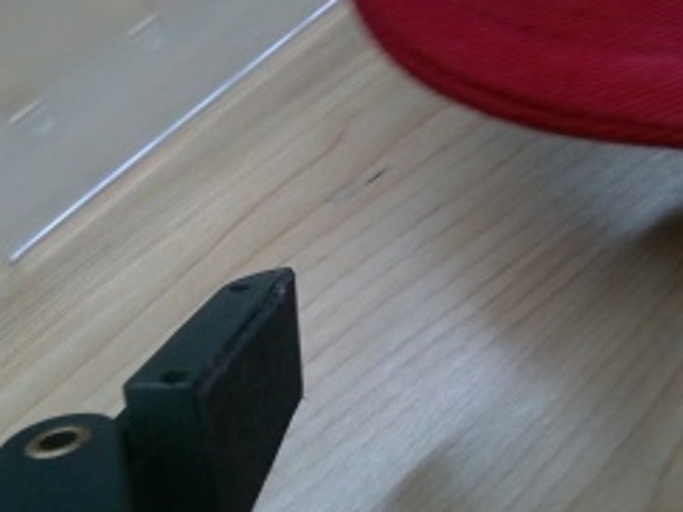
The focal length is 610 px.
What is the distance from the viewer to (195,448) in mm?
72

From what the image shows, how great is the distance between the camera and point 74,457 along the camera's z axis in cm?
6.4

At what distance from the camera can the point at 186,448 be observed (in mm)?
72

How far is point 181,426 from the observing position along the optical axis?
0.234 feet
